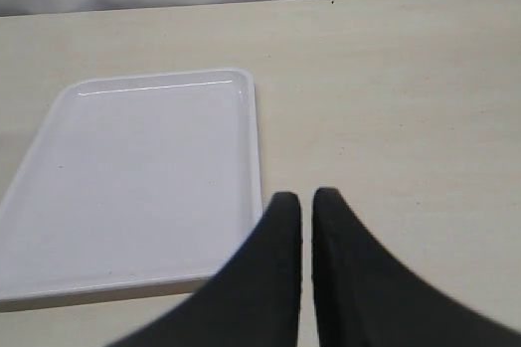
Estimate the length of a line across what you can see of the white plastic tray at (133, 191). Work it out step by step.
Physical span ≈ 19.6 cm
Opposite edges: (6, 194), (259, 172)
Span in the image = √((259 − 6)² + (194 − 172)²) = 254 px
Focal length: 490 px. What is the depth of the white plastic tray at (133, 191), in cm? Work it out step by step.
Distance = focal length × physical span / span in the image = 490 × 19.6 / 254 = 37.8 cm
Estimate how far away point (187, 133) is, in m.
0.447
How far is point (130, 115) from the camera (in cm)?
47.5
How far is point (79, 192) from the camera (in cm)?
39.4
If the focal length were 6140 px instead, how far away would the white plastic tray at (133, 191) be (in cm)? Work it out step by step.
Distance = focal length × physical span / span in the image = 6140 × 19.6 / 254 = 473.8 cm
